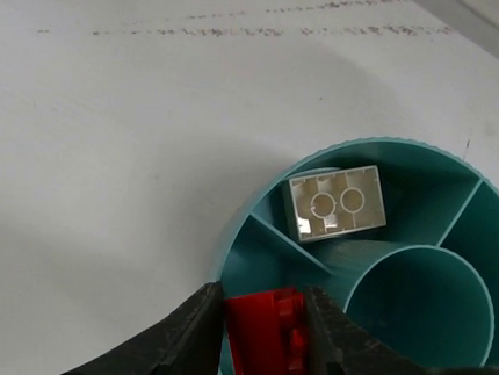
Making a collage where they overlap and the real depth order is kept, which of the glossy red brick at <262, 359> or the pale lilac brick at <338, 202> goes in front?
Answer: the glossy red brick
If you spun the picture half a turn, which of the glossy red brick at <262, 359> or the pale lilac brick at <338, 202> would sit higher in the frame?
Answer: the glossy red brick
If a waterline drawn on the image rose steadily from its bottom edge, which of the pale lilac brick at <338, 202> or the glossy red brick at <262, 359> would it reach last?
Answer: the pale lilac brick
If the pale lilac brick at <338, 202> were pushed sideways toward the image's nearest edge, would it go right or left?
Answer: right
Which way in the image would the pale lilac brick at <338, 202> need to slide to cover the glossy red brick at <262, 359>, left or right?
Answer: left
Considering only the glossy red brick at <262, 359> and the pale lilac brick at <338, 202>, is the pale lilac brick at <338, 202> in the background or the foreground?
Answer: the background
